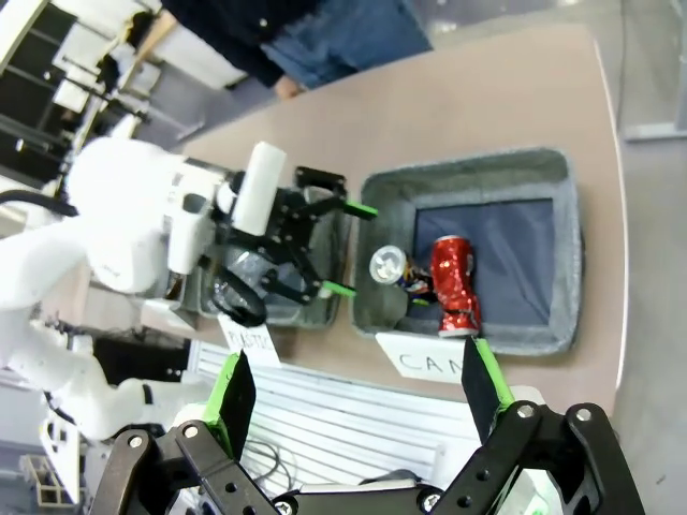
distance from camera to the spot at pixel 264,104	97.7 inches
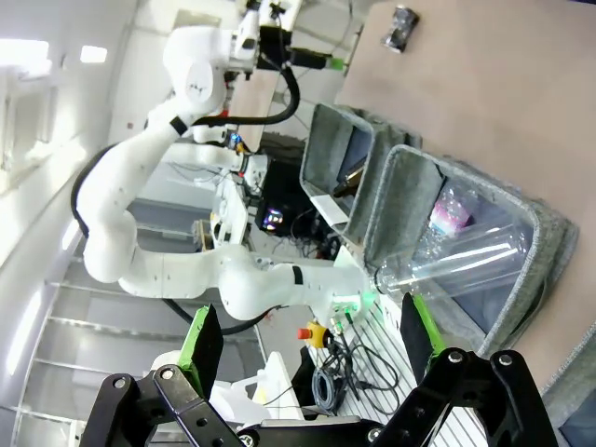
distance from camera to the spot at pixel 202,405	3.3 inches
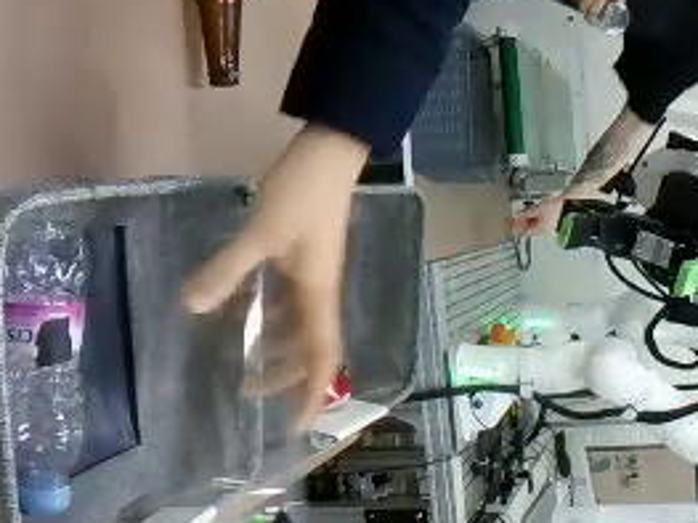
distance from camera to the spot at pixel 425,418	81.5 inches
